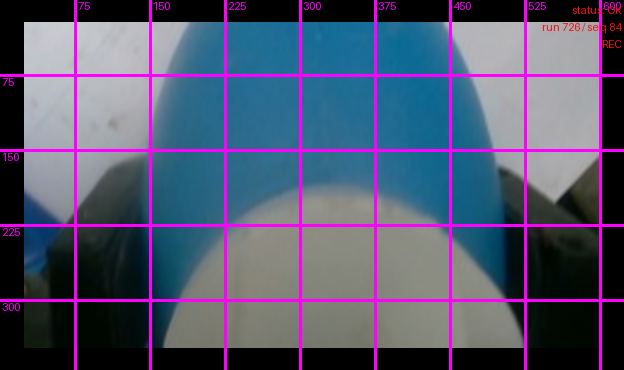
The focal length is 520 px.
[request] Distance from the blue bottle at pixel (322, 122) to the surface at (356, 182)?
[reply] 0.9cm.
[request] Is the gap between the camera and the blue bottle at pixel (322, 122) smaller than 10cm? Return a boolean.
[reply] True
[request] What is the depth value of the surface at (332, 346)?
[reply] 5.4cm.
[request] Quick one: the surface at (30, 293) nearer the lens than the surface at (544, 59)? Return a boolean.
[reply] True
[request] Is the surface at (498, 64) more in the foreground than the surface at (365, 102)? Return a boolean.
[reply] False
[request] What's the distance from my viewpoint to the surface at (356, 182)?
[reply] 6.8cm.
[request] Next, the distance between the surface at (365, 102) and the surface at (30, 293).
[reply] 5.2cm.
